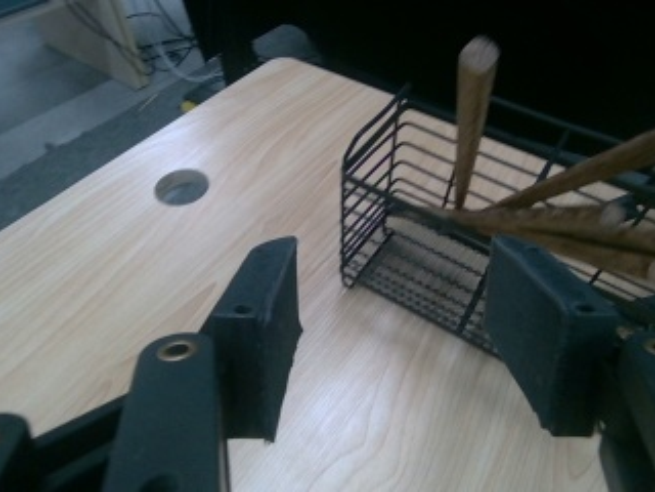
Checking the surface at (x=11, y=351) against the sticks at pixel (x=572, y=218), the farther from the camera turns out to be the surface at (x=11, y=351).
In camera coordinates, the surface at (x=342, y=58) has a depth of 148.7 centimetres.
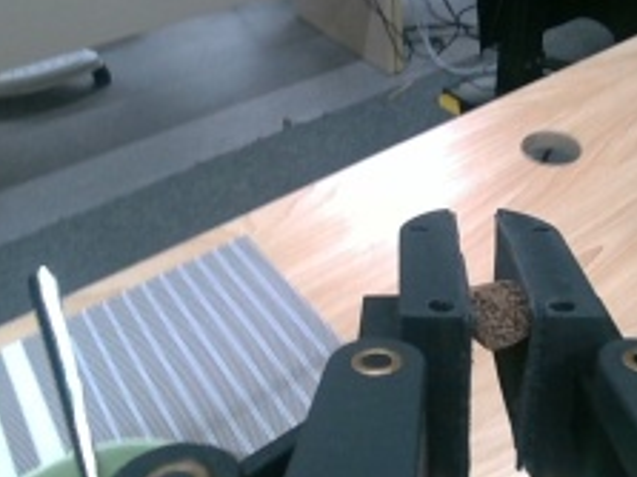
Checking the surface at (x=44, y=232) against the spoon handle at pixel (x=67, y=369), the farther from the camera turns out to be the surface at (x=44, y=232).
In camera coordinates, the surface at (x=181, y=229) has a depth of 138.9 centimetres.
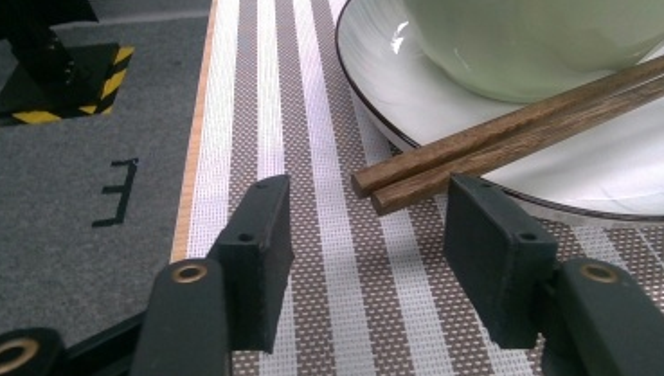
Checking the surface at (x=47, y=65) against the striped mat at pixel (x=308, y=103), the farther from the camera turns out to be the surface at (x=47, y=65).
In camera coordinates, the plate at pixel (x=380, y=76) has a depth of 17.9 centimetres.
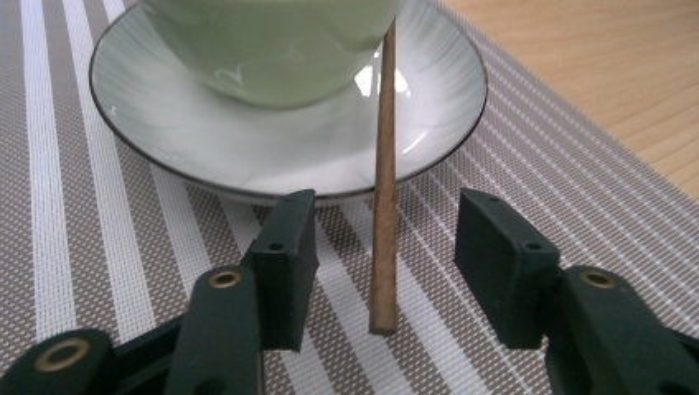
Checking the chopstick at pixel (x=383, y=188) against the striped placemat at pixel (x=98, y=247), the farther from the camera turns out to be the striped placemat.
In camera coordinates, the green bowl at pixel (x=272, y=58) has a depth of 13.3 centimetres.
